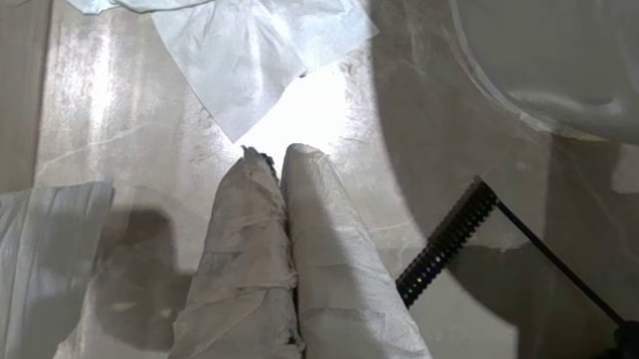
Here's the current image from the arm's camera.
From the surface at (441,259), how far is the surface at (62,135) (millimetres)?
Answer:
369
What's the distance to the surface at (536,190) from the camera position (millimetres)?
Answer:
649
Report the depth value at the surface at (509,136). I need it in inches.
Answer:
25.3
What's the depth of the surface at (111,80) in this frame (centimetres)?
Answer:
57.6
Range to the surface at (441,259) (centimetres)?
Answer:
63.4
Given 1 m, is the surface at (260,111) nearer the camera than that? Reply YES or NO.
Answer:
YES
